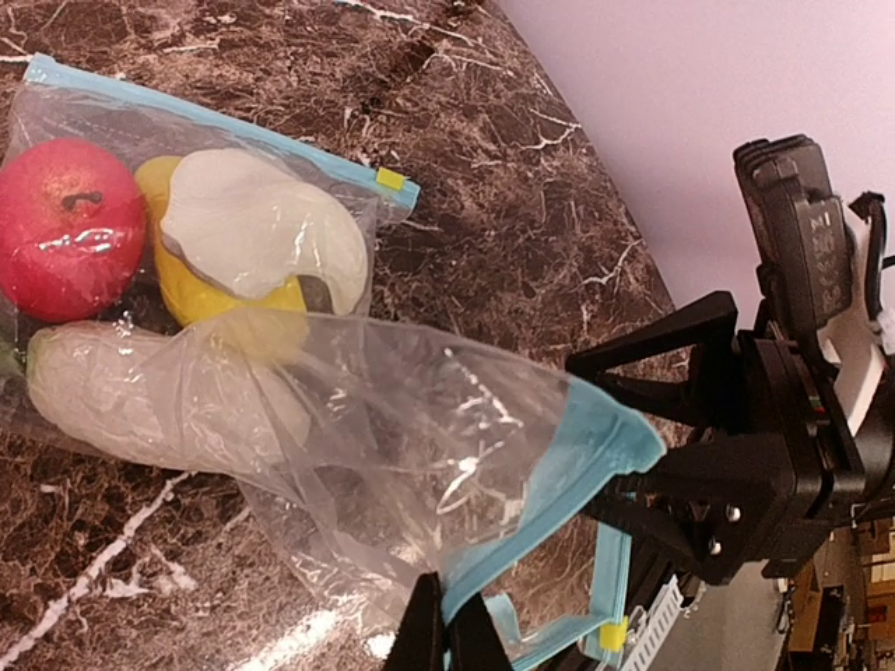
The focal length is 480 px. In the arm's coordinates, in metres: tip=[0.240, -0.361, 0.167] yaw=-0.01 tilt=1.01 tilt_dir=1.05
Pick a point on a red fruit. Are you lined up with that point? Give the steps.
Red fruit: pixel (73, 224)
Where the gripper would land, going straight down: (251, 552)
Gap right in the image ≈ -0.106 m
Gap up in the image ≈ 0.110 m
Image right, in the arm's axes = (cos(yaw), sin(yaw)) = (cos(-0.01), sin(-0.01)) = (1.000, -0.010)
Image up, in the arm's axes = (-sin(yaw), cos(yaw)) = (0.010, 1.000)
Move = gap right × image right + gap up × image up = -0.106 × (1.000, -0.010) + 0.110 × (0.010, 1.000) = (-0.105, 0.111) m
Target = tip + move = (0.240, -0.361) + (-0.105, 0.111) = (0.135, -0.250) m
Length of the move = √((-0.105)² + 0.111²) = 0.153 m
Lined up (within 0.02 m)? 0.153 ≥ 0.02, so no
